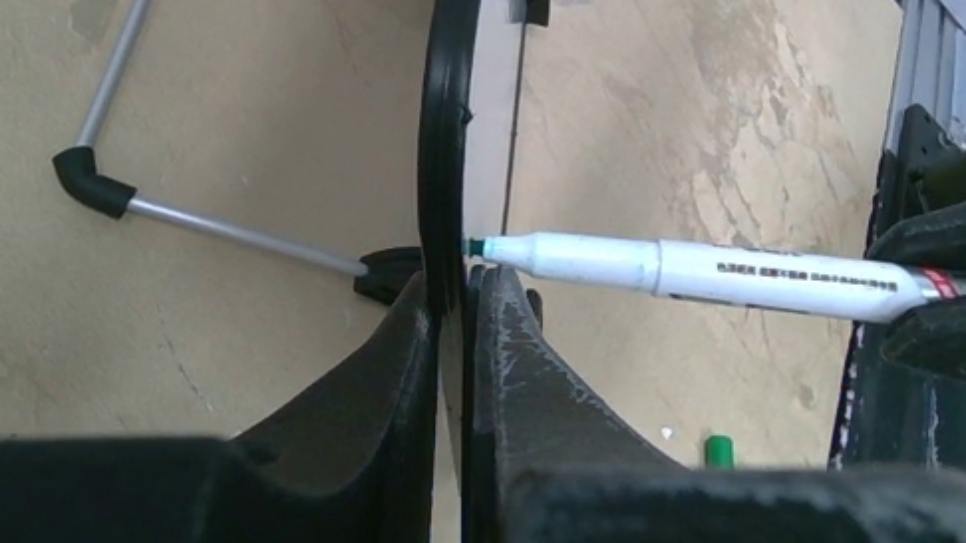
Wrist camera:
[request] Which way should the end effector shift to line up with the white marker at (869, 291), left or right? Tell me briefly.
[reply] Relative to my fingers, the white marker at (869, 291) is on my right.
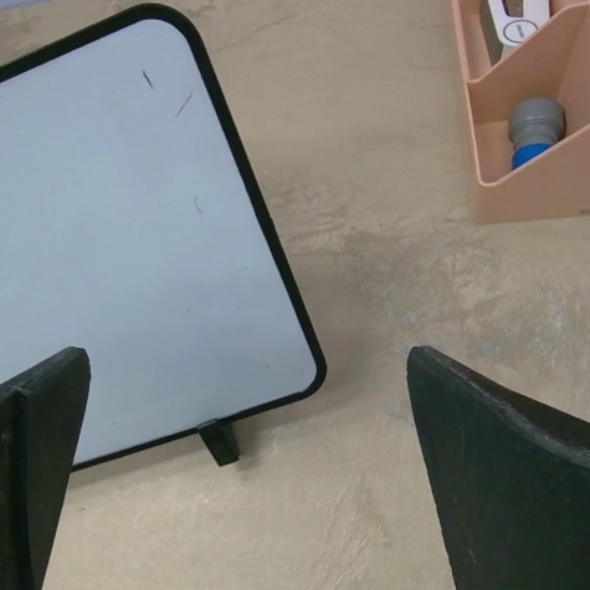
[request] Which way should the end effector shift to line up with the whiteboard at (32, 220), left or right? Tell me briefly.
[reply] Relative to my fingers, the whiteboard at (32, 220) is on my left.
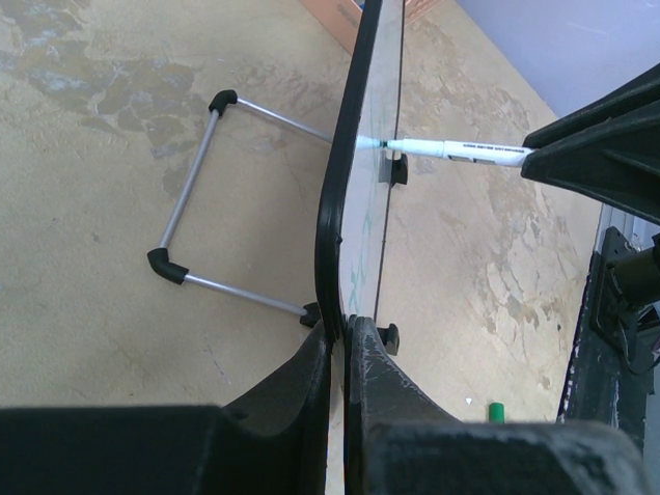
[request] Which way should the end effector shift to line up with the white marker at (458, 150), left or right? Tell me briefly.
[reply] Relative to my fingers, the white marker at (458, 150) is on my right.
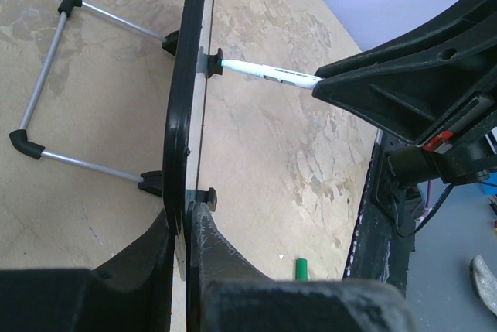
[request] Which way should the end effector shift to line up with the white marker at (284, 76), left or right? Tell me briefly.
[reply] Relative to my fingers, the white marker at (284, 76) is on my right.
